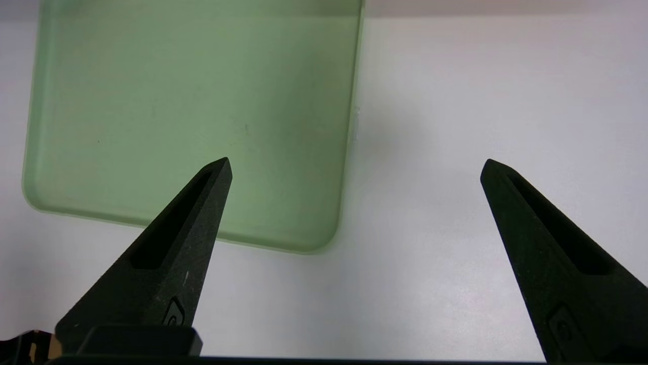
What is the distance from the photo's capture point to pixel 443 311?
0.928ft

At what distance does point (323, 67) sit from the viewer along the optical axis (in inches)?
12.30

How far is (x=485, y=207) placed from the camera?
0.913 feet

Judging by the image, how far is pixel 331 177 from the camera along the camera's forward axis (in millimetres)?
307

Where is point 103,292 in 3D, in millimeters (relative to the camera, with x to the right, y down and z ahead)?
(-45, 22, 66)

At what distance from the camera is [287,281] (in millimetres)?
315

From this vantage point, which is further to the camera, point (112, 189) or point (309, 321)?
point (112, 189)

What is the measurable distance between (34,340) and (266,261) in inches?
17.89

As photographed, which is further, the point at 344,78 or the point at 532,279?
the point at 344,78

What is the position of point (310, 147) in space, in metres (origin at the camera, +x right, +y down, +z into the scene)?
(-0.016, -0.035, 0.313)

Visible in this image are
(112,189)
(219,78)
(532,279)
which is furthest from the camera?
(112,189)

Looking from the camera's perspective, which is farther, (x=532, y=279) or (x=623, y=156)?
(x=623, y=156)

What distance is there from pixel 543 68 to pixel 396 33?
12.7 centimetres

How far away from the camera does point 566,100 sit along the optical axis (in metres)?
0.267

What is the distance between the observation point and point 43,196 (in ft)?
1.269

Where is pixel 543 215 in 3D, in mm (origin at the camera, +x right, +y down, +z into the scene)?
(60, 8, 90)

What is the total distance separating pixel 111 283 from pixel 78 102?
0.411 meters

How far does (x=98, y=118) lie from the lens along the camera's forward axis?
1.218 feet

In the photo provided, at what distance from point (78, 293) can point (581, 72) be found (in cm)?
54.9

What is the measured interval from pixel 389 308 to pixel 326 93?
0.675ft

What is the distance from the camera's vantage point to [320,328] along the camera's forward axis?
1.006 ft

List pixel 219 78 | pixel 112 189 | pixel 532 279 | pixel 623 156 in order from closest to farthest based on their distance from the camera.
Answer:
pixel 532 279, pixel 623 156, pixel 219 78, pixel 112 189

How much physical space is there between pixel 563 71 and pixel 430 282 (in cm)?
20.8
